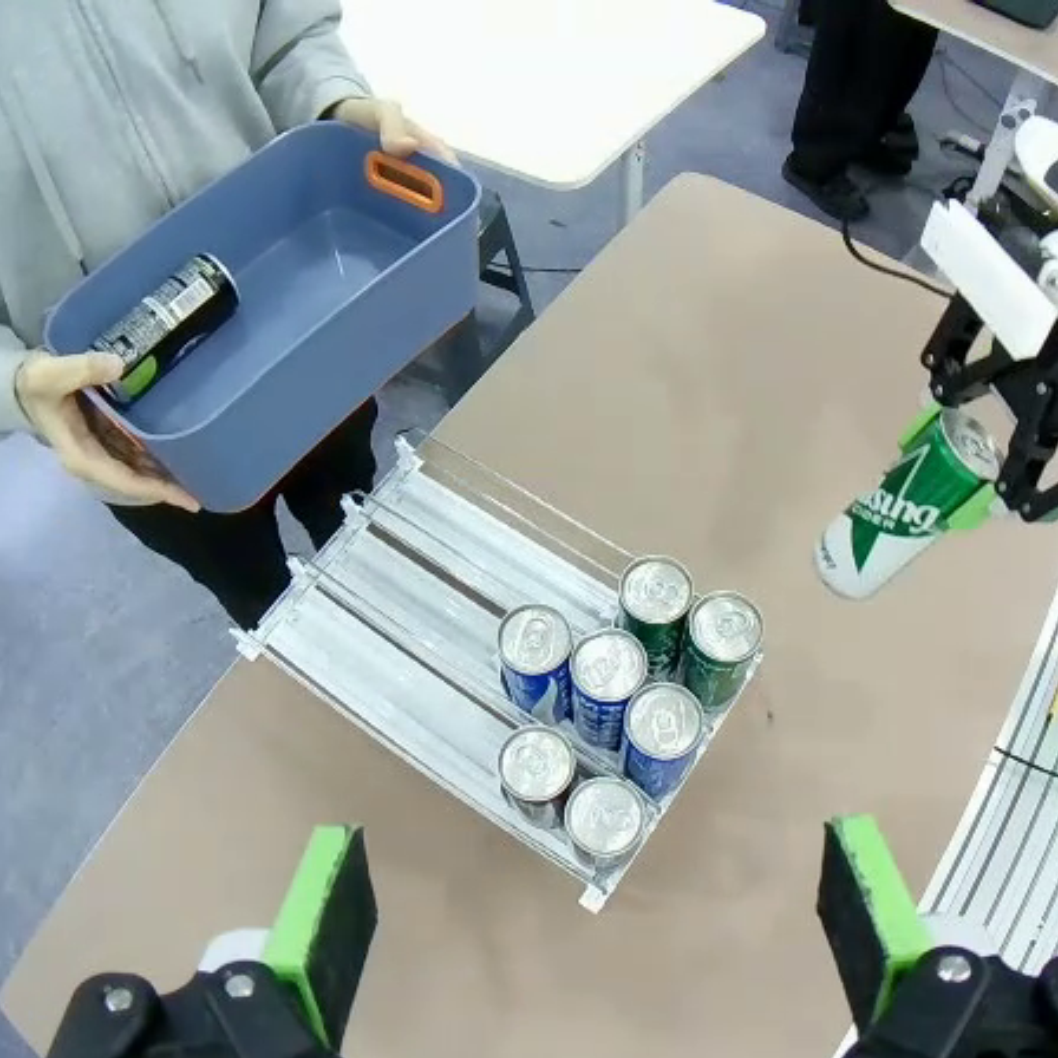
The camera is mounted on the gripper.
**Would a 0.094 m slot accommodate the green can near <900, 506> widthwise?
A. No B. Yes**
B

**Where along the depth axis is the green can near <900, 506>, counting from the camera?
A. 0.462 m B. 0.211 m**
A

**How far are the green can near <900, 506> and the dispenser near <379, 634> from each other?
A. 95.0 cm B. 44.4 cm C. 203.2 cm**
B

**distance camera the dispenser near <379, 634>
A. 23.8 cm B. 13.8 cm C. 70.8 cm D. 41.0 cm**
C

